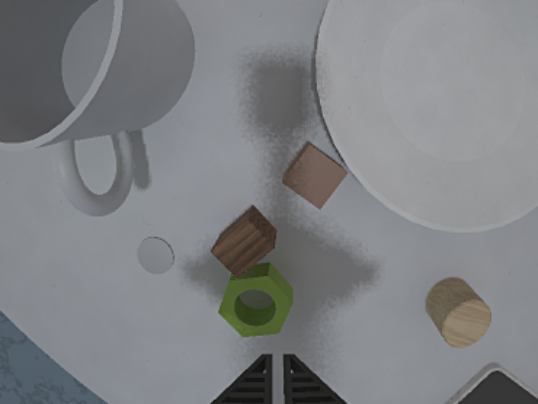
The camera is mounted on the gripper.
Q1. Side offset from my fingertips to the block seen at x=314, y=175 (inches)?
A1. right by 0.7

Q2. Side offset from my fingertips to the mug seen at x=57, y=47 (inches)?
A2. left by 5.2

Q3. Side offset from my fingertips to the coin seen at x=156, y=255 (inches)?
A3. left by 3.0

